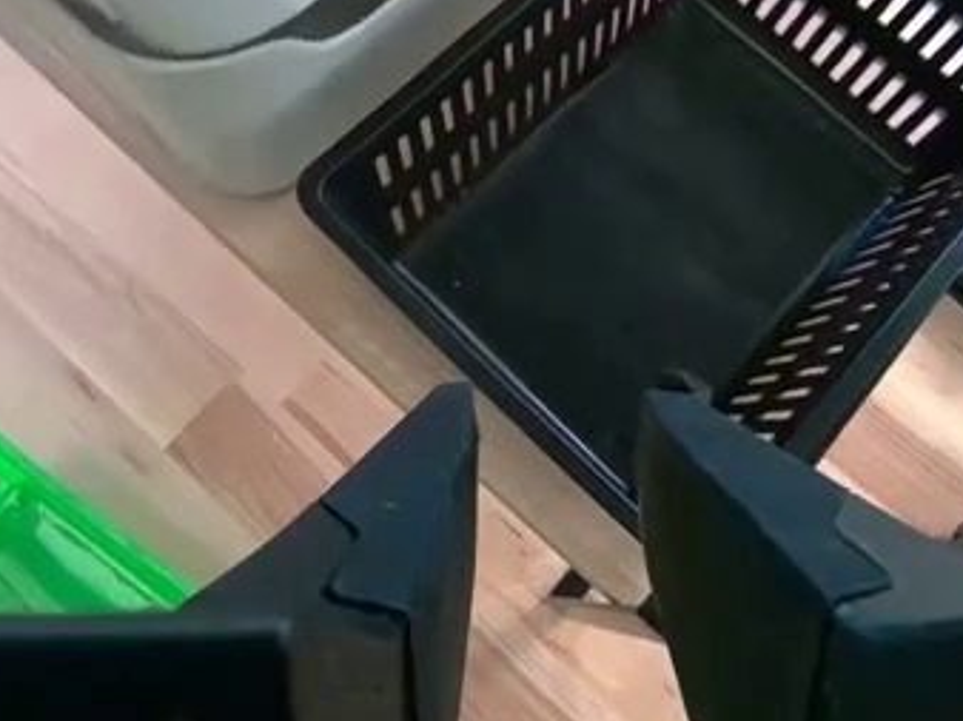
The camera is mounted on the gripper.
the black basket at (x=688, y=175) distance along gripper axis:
14.8 cm.
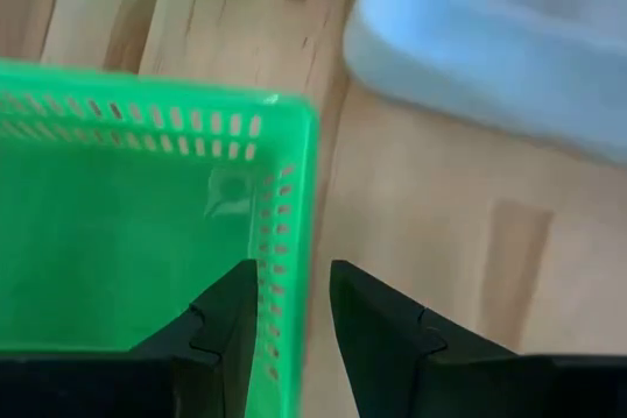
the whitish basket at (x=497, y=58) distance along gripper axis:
10.9 cm.
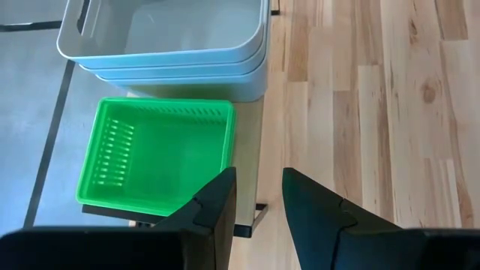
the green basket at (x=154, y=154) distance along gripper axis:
18.5 cm.
